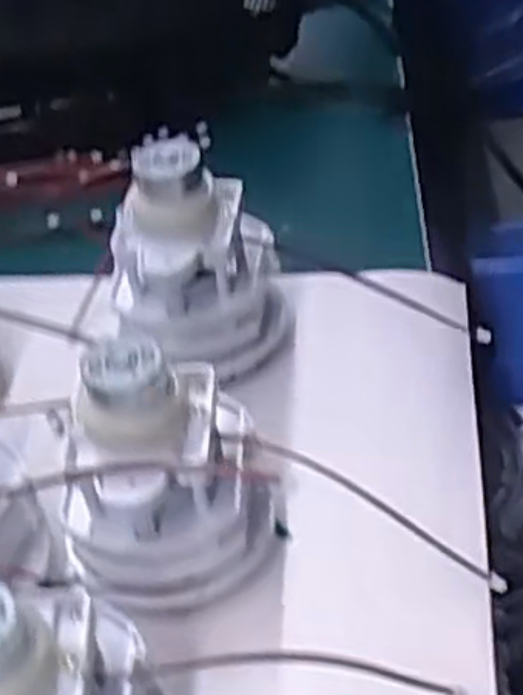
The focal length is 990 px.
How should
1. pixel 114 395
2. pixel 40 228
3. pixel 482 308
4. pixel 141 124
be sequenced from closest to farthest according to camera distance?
pixel 114 395 < pixel 40 228 < pixel 141 124 < pixel 482 308

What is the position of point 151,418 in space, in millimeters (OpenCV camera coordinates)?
(-31, 20, 280)

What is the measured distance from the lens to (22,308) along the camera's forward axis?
0.464 metres

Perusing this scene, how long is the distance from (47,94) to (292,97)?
12.8cm

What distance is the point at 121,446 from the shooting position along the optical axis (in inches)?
11.15

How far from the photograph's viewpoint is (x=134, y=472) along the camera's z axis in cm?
28.3

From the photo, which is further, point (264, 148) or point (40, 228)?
point (264, 148)

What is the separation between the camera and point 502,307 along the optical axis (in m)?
0.753

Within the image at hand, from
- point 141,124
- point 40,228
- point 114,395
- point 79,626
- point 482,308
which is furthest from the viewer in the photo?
point 482,308

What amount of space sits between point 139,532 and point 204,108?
11.83 inches

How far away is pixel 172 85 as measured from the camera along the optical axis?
1.724ft

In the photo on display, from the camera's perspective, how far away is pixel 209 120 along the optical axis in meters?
0.542

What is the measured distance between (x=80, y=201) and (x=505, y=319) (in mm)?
379

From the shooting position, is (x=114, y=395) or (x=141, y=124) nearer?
(x=114, y=395)

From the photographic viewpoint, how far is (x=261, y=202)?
57.6 cm

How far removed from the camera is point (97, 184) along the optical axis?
51.5cm

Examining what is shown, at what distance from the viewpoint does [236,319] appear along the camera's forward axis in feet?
1.245

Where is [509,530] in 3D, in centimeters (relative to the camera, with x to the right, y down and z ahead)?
(18.1, 13.3, 71.1)

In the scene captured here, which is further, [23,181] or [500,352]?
[500,352]

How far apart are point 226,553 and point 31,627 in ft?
0.265

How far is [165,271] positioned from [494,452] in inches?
15.77

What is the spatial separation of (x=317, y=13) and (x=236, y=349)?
0.264 m

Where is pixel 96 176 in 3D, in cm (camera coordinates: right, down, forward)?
(-8.3, -8.4, 51.8)
